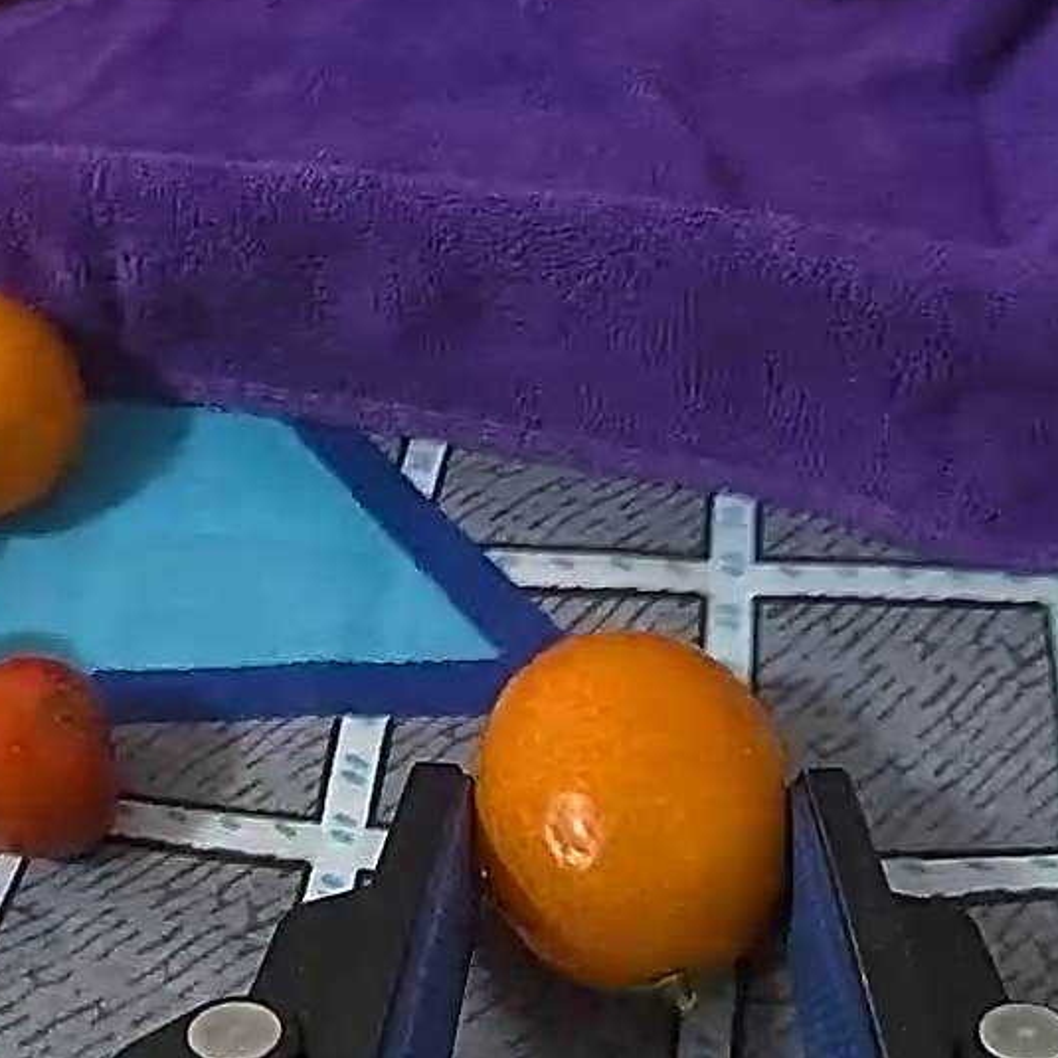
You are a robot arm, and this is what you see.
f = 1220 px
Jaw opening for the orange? ~0.028 m
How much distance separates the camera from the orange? ~0.101 m
